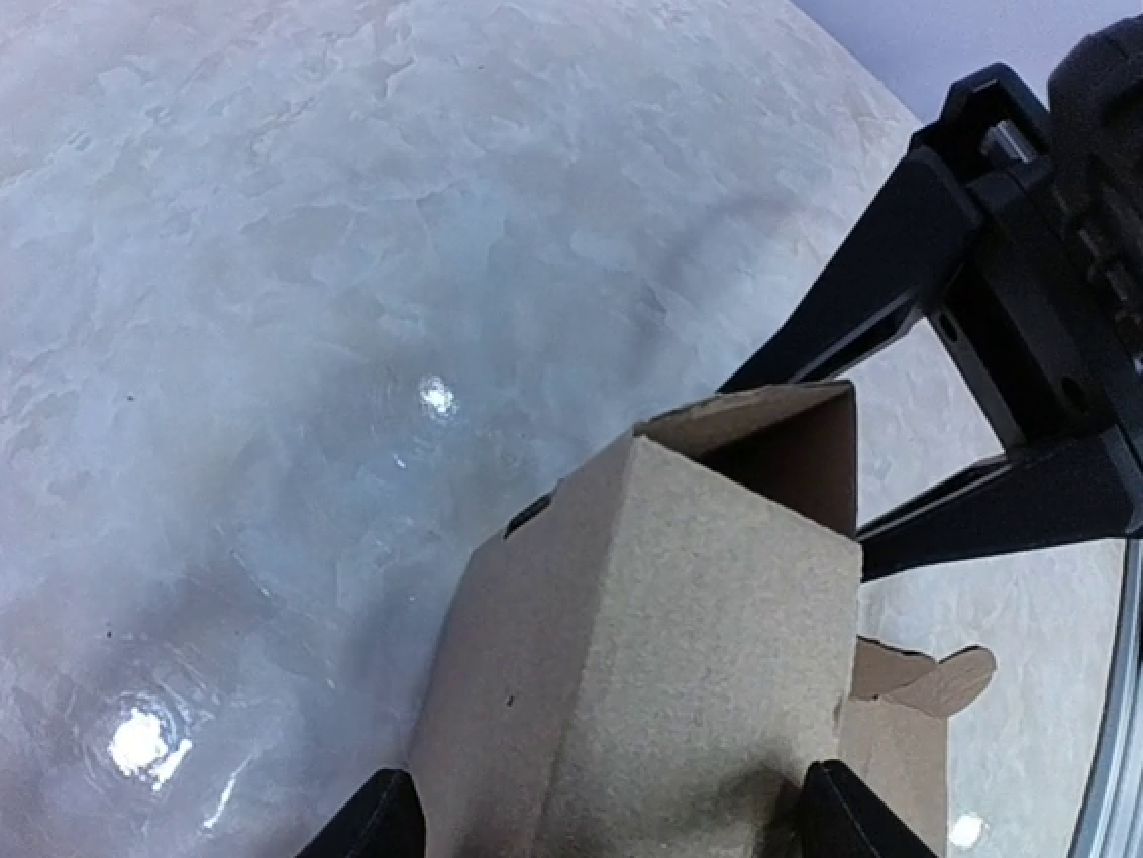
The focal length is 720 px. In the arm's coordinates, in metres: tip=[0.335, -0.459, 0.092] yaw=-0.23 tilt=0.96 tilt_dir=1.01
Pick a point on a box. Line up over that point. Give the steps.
Box: pixel (641, 689)
Going straight down, the gripper lands at: (608, 800)
Error right in the image ≈ 0.000 m
Error up in the image ≈ 0.015 m
Image right, in the arm's axes = (cos(yaw), sin(yaw)) = (cos(-0.23), sin(-0.23)) = (0.974, -0.228)
Image up, in the arm's axes = (-sin(yaw), cos(yaw)) = (0.228, 0.974)
Move = error right × image right + error up × image up = 0.000 × (0.974, -0.228) + 0.015 × (0.228, 0.974) = (0.003, 0.015) m
Target = tip + move = (0.335, -0.459) + (0.003, 0.015) = (0.338, -0.444) m
Length of the move = √(0.003² + 0.015²) = 0.015 m
Lined up already (within 0.02 m)? 0.015 < 0.02, so yes
